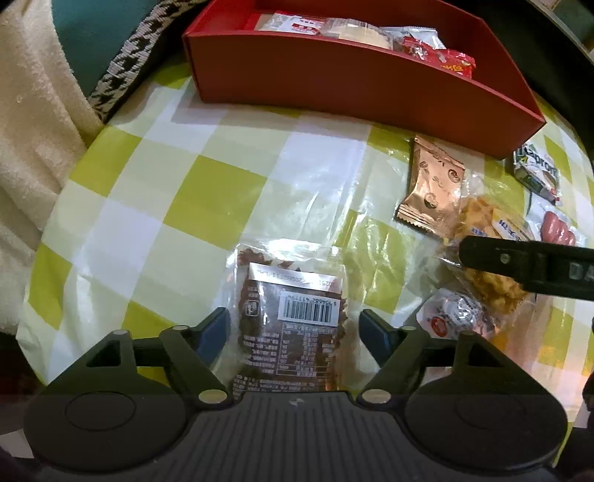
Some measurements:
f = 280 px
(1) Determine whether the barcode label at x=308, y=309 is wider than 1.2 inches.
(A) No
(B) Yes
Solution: A
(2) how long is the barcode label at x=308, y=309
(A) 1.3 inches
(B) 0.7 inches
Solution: A
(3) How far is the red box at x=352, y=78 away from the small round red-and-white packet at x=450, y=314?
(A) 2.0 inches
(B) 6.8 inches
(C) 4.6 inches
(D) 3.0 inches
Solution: B
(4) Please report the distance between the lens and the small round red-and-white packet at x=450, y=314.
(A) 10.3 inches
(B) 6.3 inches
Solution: B
